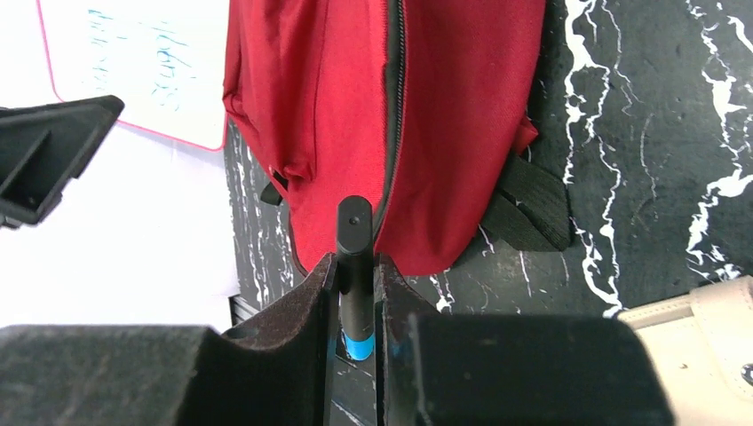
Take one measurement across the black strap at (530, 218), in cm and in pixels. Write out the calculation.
True size ≈ 5.3 cm
Edges: (517, 248), (551, 174)
Size in pixels = √((551 - 517)² + (248 - 174)²) = 81 px
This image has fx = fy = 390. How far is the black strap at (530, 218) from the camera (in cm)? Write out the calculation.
Distance = focal length · true size / size in pixels = 390 · 5.3 / 81 = 25.5 cm
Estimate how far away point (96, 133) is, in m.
0.255
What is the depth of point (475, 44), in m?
0.205
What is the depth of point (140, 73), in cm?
62.4
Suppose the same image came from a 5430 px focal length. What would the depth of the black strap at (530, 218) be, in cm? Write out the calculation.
Distance = focal length · true size / size in pixels = 5430 · 5.3 / 81 = 355.3 cm
